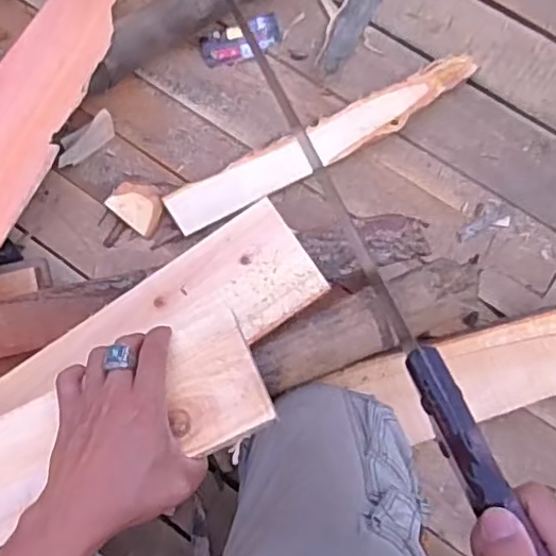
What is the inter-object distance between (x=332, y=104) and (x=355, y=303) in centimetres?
34.7

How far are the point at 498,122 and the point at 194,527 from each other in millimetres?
664

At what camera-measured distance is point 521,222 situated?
0.903 meters

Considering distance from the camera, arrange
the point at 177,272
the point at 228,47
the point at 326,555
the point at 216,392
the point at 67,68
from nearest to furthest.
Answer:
the point at 216,392 → the point at 326,555 → the point at 177,272 → the point at 67,68 → the point at 228,47

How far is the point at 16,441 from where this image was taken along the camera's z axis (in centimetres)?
44.3

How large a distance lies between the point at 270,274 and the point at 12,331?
28.5cm

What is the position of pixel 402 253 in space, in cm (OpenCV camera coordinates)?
(13.7, -2.3, 76.8)

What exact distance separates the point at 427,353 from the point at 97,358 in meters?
0.222

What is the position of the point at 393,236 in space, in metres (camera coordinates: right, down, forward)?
(0.127, -0.043, 0.766)

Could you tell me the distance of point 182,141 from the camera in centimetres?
89.4

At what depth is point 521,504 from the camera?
33.3 centimetres

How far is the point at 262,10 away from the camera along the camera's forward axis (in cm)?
96.3

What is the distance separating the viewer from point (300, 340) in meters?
0.679

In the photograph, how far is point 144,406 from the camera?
16.07 inches

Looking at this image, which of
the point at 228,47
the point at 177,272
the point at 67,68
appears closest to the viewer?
the point at 177,272

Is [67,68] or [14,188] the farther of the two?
[67,68]

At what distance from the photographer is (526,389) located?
2.538 feet

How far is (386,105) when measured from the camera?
91.7 cm

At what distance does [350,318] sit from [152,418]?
321mm

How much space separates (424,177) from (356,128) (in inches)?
4.43

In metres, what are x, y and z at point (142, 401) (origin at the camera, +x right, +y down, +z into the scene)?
(-0.090, 0.082, 0.411)

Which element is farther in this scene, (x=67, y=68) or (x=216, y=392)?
(x=67, y=68)

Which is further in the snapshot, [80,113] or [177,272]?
[80,113]
